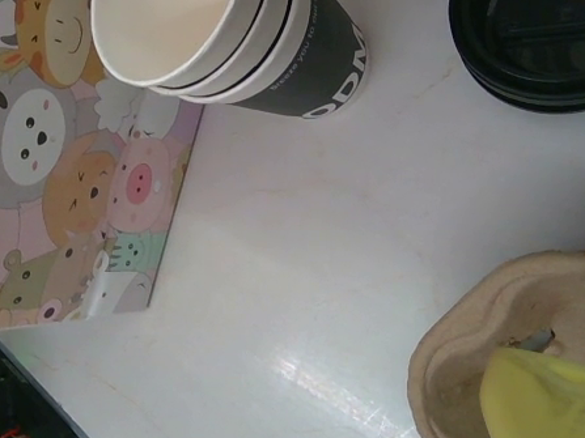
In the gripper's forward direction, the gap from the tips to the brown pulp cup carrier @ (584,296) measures 9.1 cm.
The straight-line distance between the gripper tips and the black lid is 22.6 cm.
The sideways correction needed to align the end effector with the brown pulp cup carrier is 13.9 cm right.
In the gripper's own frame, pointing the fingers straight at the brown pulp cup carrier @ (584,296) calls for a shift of 13.9 cm right and 5.5 cm down.
